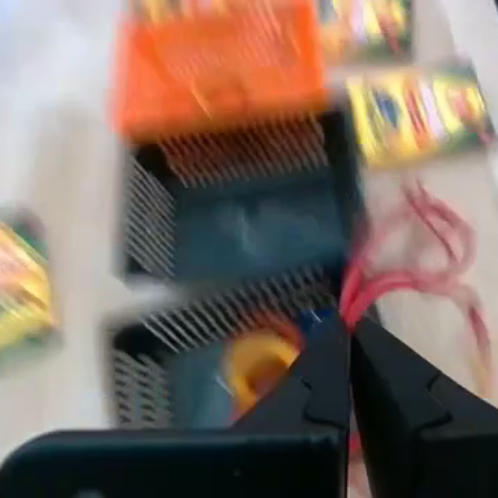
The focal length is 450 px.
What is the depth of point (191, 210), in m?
0.343
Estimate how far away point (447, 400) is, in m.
0.066
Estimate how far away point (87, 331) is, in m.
0.317
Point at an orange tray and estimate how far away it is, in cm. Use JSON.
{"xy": [222, 69], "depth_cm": 39.0}
